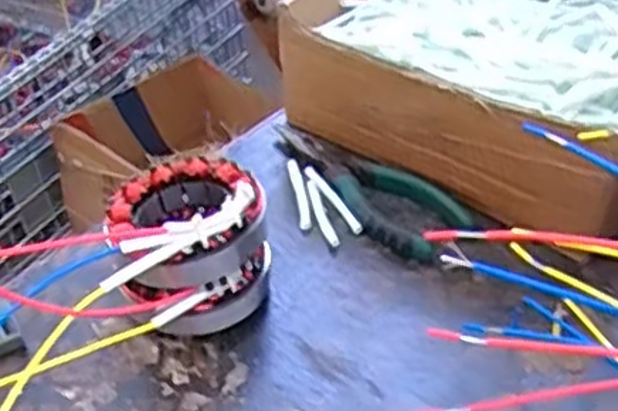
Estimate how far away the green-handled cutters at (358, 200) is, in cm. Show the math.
Edge pixels: (284, 125), (458, 228)
Actual size ≈ 13.0 cm
Size in pixels = sqrt((458 - 284)^2 + (228 - 125)^2) = 202 px
Focal length ≈ 890 px
Distance = focal length * actual size / size in pixels = 890 * 13.0 / 202 = 57.3 cm
